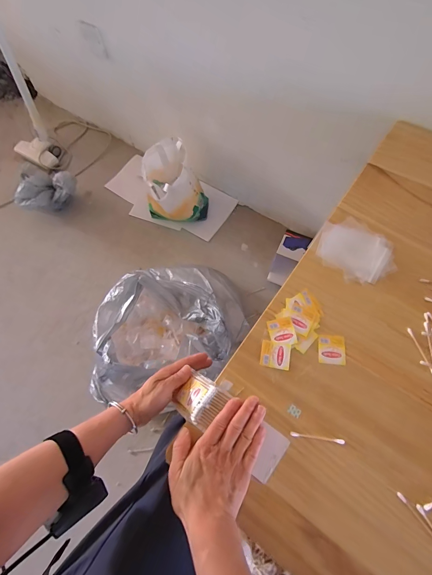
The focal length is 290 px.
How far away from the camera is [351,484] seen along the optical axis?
38.8 cm

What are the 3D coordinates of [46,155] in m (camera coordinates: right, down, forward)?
(-1.192, -0.928, 2.053)

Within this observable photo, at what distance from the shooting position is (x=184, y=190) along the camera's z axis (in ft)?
3.73

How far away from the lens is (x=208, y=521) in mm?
325

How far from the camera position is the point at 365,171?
58.5cm

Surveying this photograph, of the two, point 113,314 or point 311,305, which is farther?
point 113,314

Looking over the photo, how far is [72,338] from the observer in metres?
1.24

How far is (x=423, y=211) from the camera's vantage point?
54.9 centimetres

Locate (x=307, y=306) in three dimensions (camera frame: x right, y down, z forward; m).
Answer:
(0.152, 0.032, 0.485)

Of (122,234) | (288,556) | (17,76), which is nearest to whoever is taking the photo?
(288,556)

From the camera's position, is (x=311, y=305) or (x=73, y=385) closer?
(x=311, y=305)

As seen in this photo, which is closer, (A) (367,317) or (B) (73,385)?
(A) (367,317)

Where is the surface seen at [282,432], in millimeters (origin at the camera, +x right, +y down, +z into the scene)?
(95, 207, 417)

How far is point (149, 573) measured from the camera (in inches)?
13.93

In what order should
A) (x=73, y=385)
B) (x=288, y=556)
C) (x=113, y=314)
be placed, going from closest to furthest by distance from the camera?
(x=288, y=556)
(x=113, y=314)
(x=73, y=385)

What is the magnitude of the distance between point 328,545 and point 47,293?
148.5 cm

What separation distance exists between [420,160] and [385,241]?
22.0 centimetres

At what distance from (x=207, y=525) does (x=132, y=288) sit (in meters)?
0.80

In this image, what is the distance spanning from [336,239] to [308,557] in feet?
1.49

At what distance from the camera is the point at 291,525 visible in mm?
369

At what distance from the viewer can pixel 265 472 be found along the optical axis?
1.309ft

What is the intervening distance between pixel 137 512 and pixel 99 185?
1.73 m

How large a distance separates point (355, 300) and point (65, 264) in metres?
1.44
